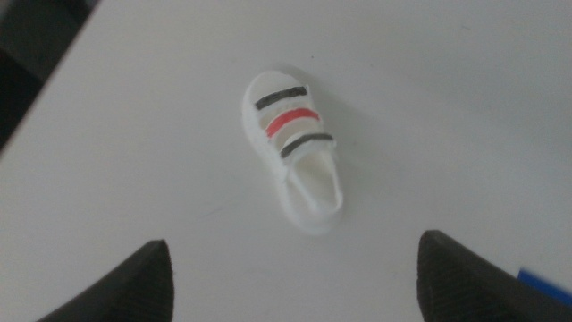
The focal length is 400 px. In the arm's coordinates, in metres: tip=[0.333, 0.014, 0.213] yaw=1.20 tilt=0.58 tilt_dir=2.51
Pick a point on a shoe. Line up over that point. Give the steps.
Shoe: at (293, 149)
Where the gripper would land: (254, 246)
Error right in the image ~ 0.025 m
Error up in the image ~ 0.065 m
Image right, in the arm's axes = (cos(yaw), sin(yaw)) = (cos(1.20), sin(1.20)) = (0.362, 0.932)
Image up, in the arm's axes = (-sin(yaw), cos(yaw)) = (-0.932, 0.362)
Move = error right * image right + error up * image up = 0.025 * (0.362, 0.932) + 0.065 * (-0.932, 0.362) = (-0.052, 0.047) m
New position = tip + move = (0.333, 0.014) + (-0.052, 0.047) = (0.281, 0.061) m
Distance to move = sqrt((-0.052)**2 + 0.047**2) = 0.070 m
Lined up before the move (within 0.02 m)? 0.070 >= 0.02, so no
